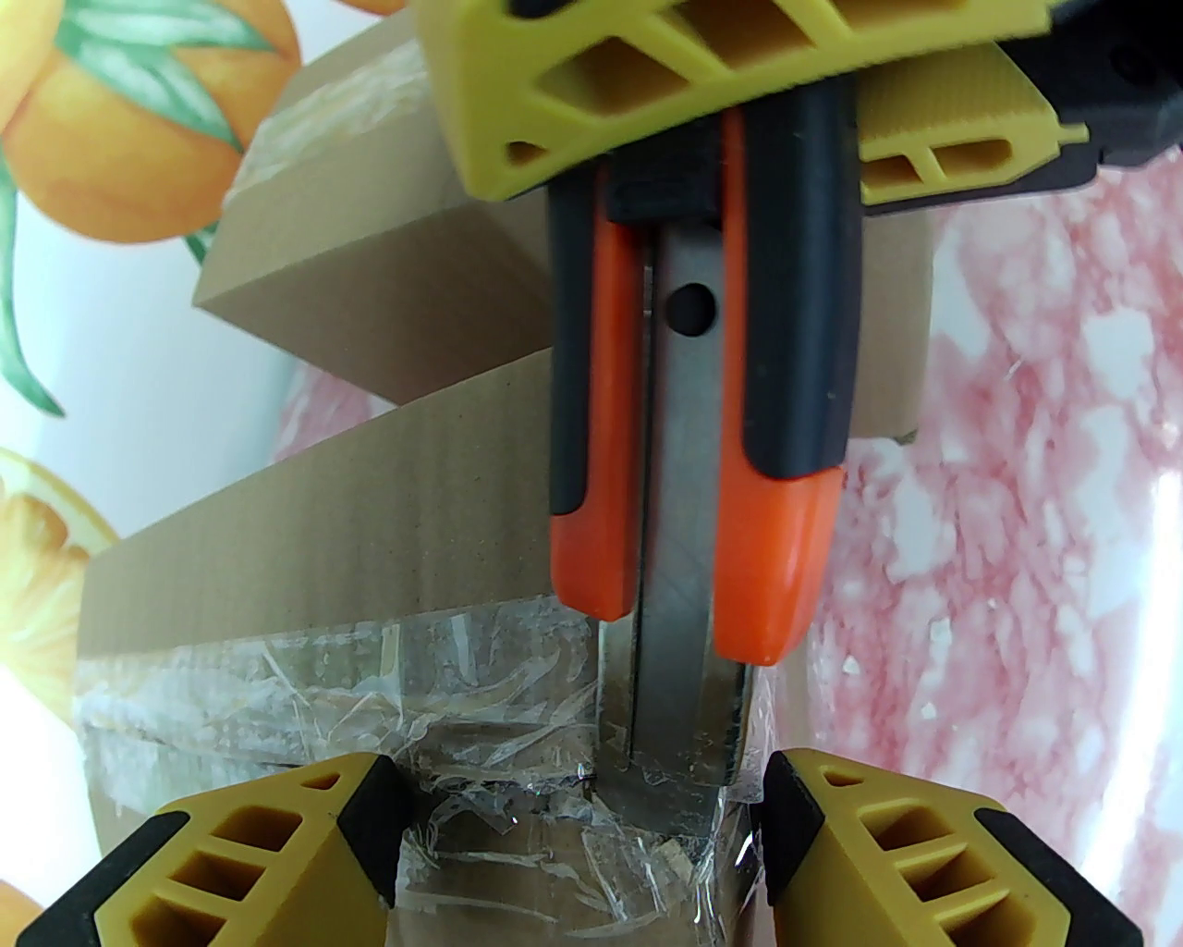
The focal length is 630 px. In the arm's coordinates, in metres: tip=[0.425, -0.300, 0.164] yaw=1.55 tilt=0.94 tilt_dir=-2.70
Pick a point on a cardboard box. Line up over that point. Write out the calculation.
Cardboard box: pixel (351, 254)
Where the gripper would land: (544, 764)
Gap right in the image: about -0.053 m
Gap up in the image: about 0.117 m
Image right, in the arm's axes = (cos(yaw), sin(yaw)) = (cos(1.55), sin(1.55)) = (0.021, 1.000)
Image up, in the arm's axes = (-sin(yaw), cos(yaw)) = (-1.000, 0.021)
Move = gap right * image right + gap up * image up = -0.053 * (0.021, 1.000) + 0.117 * (-1.000, 0.021) = (-0.118, -0.051) m
New position = tip + move = (0.425, -0.300) + (-0.118, -0.051) = (0.307, -0.351) m
Length of the move = sqrt((-0.118)^2 + (-0.051)^2) = 0.129 m
Lined up before the move (within 0.02 m)? 0.129 >= 0.02, so no
